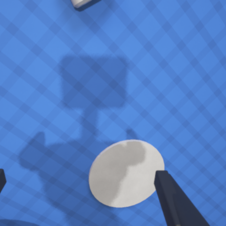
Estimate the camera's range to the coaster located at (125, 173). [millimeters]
236 mm
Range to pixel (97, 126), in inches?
8.3 in
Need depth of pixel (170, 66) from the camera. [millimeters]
209 mm
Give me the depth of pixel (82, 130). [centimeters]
20.8 cm
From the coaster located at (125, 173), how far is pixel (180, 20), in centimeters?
16.8 cm
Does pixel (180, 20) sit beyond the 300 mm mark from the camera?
No
